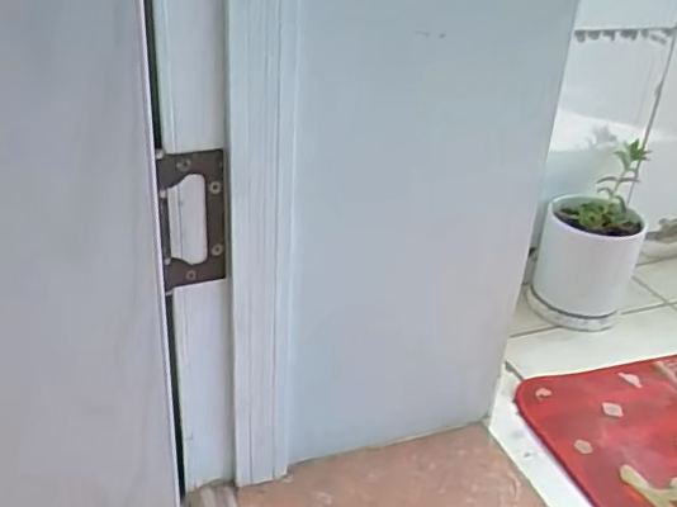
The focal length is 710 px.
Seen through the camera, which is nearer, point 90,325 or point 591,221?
point 90,325

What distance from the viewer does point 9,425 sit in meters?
0.463

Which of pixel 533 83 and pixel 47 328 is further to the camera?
pixel 533 83

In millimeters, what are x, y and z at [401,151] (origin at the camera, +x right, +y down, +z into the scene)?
(55, -89, 616)

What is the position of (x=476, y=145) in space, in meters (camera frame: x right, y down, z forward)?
(0.119, -0.094, 0.614)

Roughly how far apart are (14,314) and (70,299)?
3.5 centimetres

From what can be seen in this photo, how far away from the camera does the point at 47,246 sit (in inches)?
16.82

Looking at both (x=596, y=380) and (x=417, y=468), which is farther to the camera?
(x=596, y=380)

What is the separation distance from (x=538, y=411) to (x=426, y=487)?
21.8cm

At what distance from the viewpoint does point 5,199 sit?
41.4cm

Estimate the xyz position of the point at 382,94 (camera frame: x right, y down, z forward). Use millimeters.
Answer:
(35, -127, 564)

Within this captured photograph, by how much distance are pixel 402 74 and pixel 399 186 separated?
4.96 inches

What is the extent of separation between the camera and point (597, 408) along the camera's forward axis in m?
0.798

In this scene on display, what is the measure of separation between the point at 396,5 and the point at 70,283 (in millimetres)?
281

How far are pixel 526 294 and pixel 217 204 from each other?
60.7cm

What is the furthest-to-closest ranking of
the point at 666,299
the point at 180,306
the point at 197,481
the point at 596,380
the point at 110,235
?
the point at 666,299
the point at 596,380
the point at 197,481
the point at 180,306
the point at 110,235

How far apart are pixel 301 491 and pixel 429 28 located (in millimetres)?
397

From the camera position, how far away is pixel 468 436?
683 millimetres

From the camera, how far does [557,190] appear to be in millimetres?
974

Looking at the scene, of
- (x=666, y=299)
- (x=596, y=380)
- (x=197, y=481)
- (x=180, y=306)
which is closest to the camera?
(x=180, y=306)

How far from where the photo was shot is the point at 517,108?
1.916ft

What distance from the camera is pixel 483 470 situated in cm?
64.6

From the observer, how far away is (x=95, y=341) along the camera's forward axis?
0.452 meters
